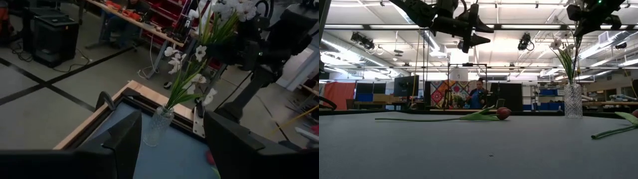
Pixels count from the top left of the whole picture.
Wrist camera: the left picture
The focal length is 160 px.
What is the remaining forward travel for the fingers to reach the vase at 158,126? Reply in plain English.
Along where the gripper points, the separation between its tips and the vase at 158,126 is 28.9cm.
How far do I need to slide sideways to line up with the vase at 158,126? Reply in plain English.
The left/right gap between the gripper fingers and the vase at 158,126 measures 1.8cm to the left.
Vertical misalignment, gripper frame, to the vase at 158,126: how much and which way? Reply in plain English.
On the wrist cam picture, the vase at 158,126 is away from where the fingers aim, vertically, by 18.8cm down.
